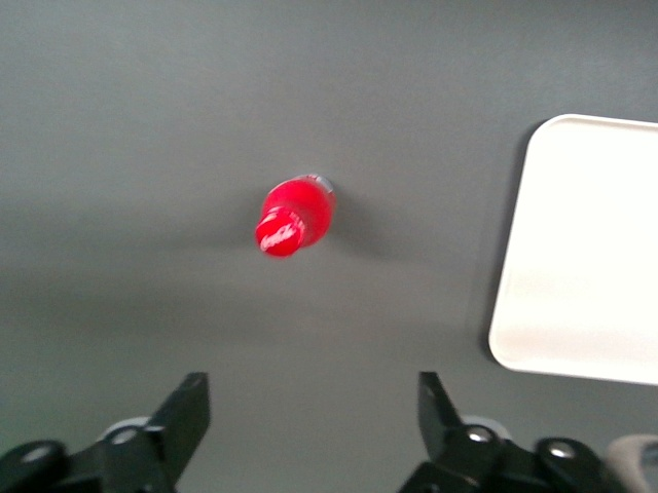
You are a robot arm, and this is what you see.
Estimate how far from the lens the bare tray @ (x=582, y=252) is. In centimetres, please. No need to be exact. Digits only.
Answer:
41
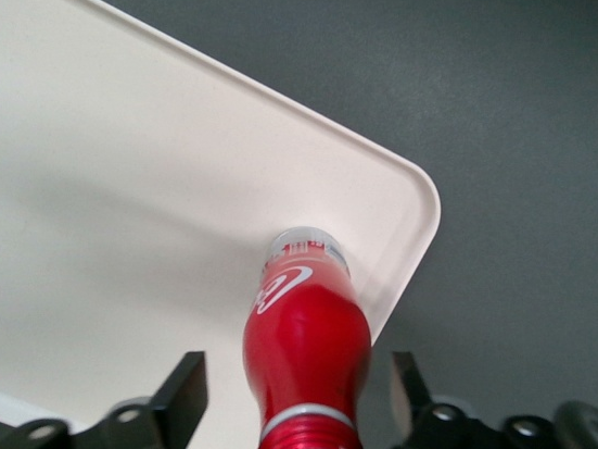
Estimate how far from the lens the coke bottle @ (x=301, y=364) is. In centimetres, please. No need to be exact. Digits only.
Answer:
13
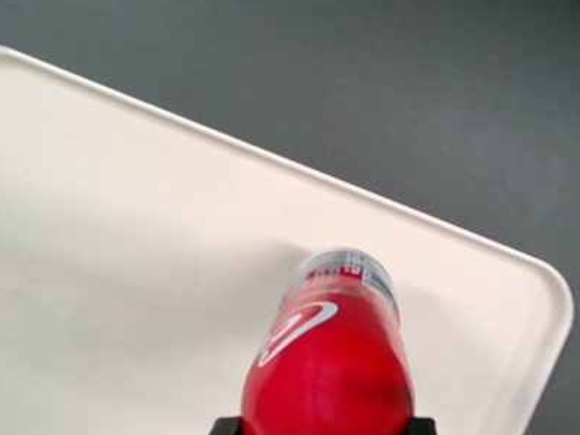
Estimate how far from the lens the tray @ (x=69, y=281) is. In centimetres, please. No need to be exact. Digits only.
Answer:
34
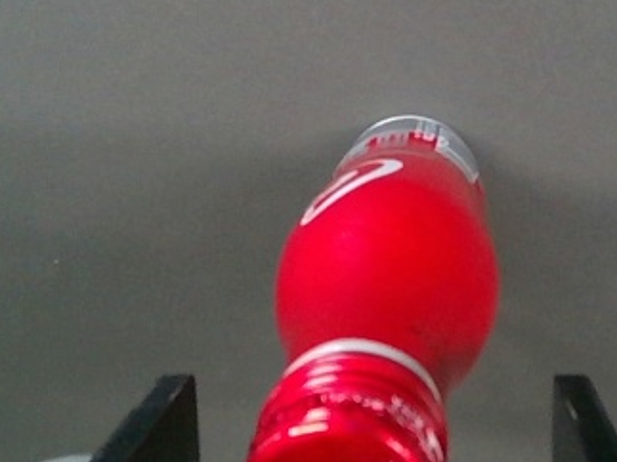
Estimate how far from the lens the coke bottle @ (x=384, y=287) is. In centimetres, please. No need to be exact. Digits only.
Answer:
14
